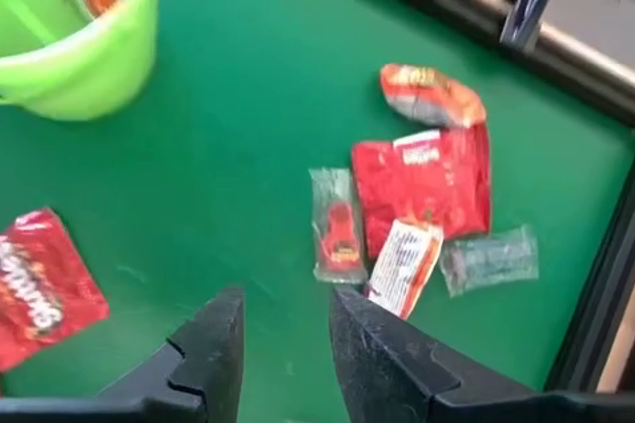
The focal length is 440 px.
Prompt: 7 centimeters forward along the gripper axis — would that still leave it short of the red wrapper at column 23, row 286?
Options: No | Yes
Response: Yes

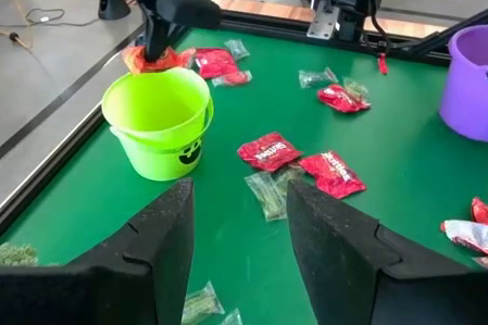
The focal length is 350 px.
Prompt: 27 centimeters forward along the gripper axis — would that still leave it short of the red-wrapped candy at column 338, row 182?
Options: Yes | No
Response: Yes

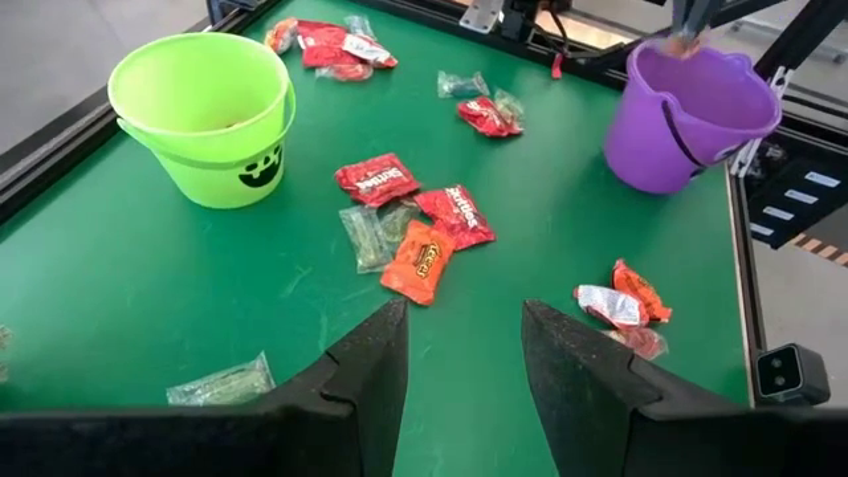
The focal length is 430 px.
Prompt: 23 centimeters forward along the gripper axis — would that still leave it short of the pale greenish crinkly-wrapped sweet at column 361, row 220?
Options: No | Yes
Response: Yes

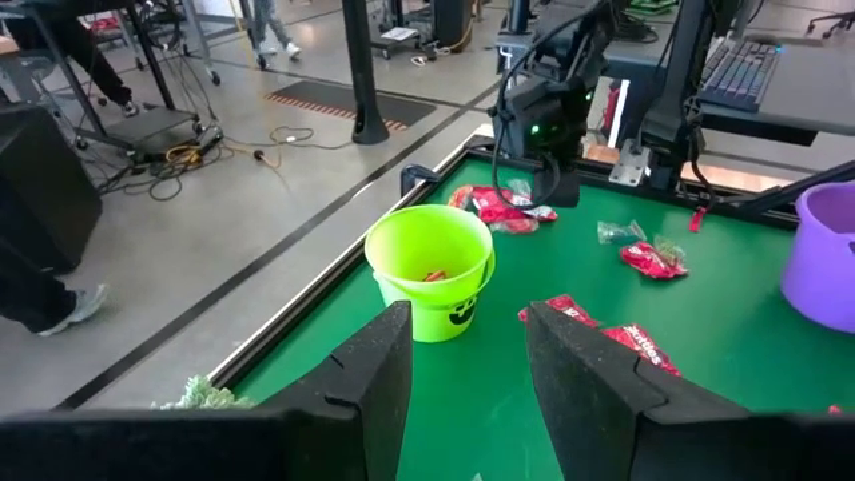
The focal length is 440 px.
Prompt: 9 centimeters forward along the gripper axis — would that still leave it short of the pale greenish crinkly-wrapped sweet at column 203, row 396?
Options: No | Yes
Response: Yes

